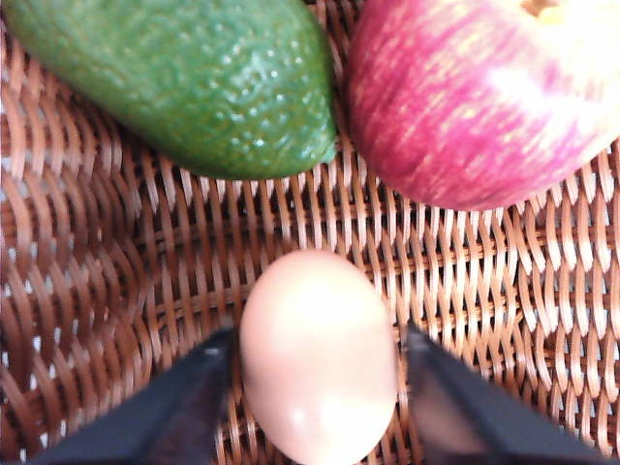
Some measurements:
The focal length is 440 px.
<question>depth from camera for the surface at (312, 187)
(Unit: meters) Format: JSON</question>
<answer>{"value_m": 0.15}</answer>
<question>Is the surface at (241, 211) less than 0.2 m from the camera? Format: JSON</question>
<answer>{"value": true}</answer>
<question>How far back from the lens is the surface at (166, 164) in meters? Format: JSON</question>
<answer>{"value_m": 0.14}</answer>
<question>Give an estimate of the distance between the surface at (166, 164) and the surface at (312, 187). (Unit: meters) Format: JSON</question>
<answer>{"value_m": 0.05}</answer>
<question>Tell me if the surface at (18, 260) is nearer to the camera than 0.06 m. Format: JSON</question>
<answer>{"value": false}</answer>
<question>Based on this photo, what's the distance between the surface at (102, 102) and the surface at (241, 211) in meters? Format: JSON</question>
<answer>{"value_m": 0.06}</answer>
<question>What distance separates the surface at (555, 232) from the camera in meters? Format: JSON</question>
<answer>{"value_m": 0.15}</answer>
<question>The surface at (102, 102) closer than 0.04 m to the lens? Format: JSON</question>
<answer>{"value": false}</answer>
